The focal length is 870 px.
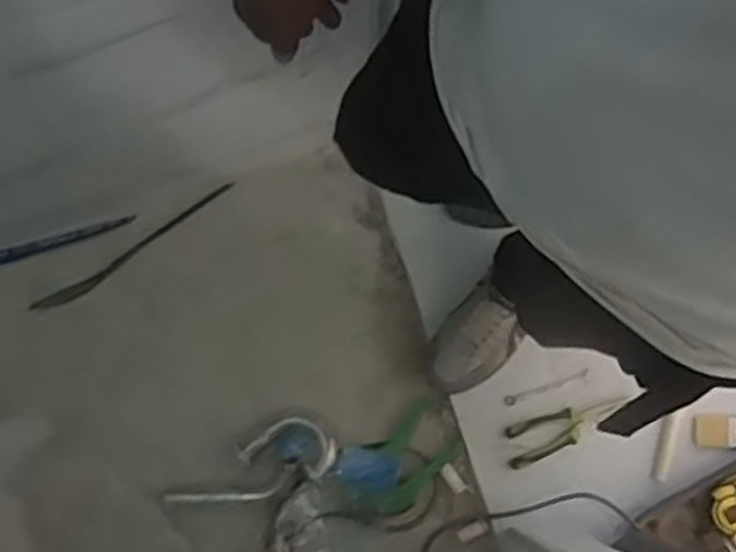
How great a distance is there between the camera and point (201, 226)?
1.390 m

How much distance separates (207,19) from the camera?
0.892 metres

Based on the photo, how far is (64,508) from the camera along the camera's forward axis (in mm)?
1264

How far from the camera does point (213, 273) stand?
1.372 metres

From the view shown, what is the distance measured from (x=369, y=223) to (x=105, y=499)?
57.5 cm

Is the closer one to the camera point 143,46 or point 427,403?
point 143,46

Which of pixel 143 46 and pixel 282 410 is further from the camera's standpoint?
pixel 282 410

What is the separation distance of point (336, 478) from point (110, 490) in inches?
13.04

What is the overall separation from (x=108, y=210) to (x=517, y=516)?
2.579 ft

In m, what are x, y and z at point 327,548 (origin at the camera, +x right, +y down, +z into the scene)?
(-0.060, 0.403, 1.290)

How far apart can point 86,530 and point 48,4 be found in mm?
780

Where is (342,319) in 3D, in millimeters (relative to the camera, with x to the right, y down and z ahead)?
(-40, 69, 1388)

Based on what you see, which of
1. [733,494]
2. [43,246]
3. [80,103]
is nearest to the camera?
[80,103]

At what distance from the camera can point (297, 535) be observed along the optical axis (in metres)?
1.291

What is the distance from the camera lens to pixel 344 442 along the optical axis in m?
1.360

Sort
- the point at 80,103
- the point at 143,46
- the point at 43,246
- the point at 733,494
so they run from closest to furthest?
the point at 143,46 < the point at 80,103 < the point at 733,494 < the point at 43,246

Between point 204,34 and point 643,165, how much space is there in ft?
2.282

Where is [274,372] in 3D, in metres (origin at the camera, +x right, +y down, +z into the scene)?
(-0.147, 0.151, 1.366)

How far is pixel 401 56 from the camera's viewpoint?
0.724 m

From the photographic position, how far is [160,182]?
4.411 ft

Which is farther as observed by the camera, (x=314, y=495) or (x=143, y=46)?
(x=314, y=495)

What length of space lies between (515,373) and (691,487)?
311 millimetres

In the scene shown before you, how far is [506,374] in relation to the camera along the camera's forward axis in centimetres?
133.5
